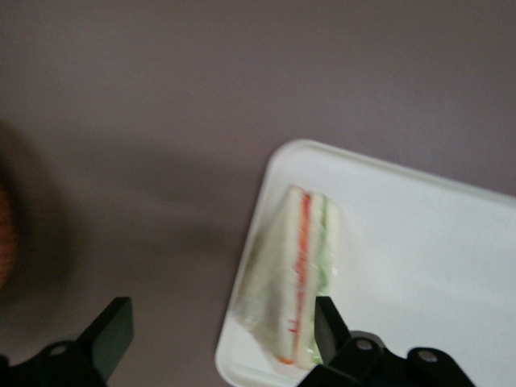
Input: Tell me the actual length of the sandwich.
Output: 16.7 centimetres
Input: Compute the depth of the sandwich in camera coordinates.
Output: 30.1 centimetres
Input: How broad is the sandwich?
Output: 8.3 centimetres
